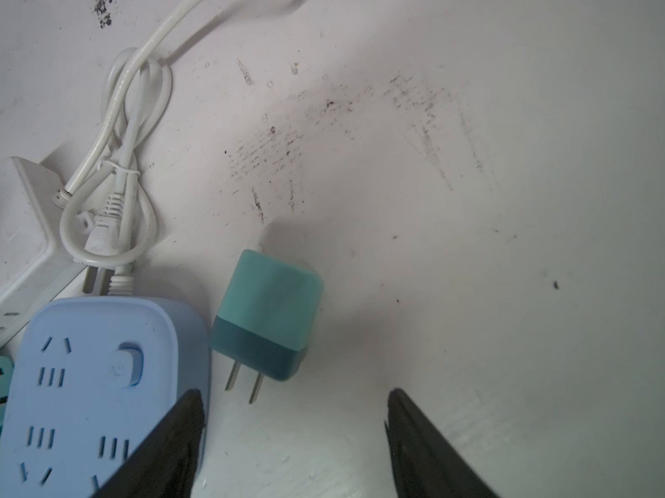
**If a cursor moved straight across the picture from left to right, would it pass the blue socket cube at 101,386 before the teal plug?**
yes

**If this photo were mirrored by mistake, on which side of the teal plug would the blue socket cube at 101,386 appear, left or right?**
right

